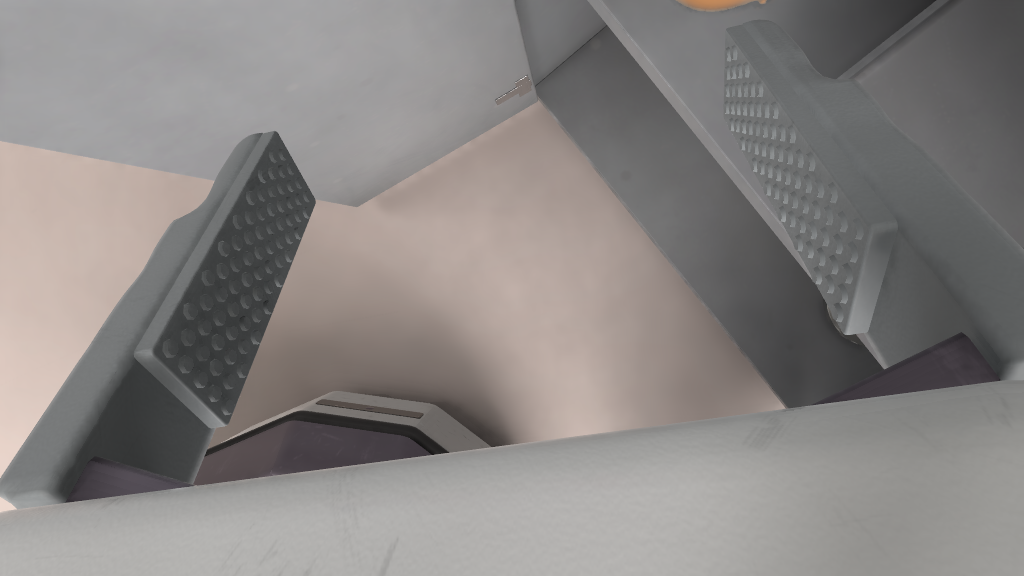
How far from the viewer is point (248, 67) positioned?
351mm

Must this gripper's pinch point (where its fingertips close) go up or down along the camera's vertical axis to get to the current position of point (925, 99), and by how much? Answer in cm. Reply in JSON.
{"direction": "up", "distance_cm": 5.5}

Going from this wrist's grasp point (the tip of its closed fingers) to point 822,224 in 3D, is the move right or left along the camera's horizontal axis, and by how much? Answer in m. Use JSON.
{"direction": "right", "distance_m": 0.052}

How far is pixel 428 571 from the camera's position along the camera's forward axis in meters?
0.044

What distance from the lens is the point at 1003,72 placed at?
0.289 meters

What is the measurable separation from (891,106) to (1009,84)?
0.181ft

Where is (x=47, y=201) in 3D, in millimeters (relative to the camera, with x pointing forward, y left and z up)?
(914, 726, 135)

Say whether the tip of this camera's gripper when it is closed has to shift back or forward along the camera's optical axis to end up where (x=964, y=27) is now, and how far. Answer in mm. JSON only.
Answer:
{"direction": "forward", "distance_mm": 148}

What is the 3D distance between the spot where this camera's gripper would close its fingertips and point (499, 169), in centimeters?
70.9

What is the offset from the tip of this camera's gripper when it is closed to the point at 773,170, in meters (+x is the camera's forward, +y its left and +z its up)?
(-0.033, -0.051, -0.018)

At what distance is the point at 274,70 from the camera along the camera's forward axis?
36.8cm

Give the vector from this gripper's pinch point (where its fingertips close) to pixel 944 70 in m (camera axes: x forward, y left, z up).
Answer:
(0.151, -0.219, 0.069)

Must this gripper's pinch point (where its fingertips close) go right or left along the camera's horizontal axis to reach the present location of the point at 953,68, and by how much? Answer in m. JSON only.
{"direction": "right", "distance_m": 0.223}

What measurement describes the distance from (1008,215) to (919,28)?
10.4 centimetres

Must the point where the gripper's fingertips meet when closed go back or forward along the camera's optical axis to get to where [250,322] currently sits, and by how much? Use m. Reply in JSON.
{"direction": "back", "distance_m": 0.024}

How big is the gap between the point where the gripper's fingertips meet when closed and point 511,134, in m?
0.715

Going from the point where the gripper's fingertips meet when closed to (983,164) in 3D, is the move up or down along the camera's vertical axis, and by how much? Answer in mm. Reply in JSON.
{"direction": "up", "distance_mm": 22}

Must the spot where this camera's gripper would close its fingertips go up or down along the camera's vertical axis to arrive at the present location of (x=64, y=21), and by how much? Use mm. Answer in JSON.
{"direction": "up", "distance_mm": 74}

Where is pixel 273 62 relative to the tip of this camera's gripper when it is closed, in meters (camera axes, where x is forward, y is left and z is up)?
(0.218, 0.143, 0.099)

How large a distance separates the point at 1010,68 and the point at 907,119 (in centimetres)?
5.2
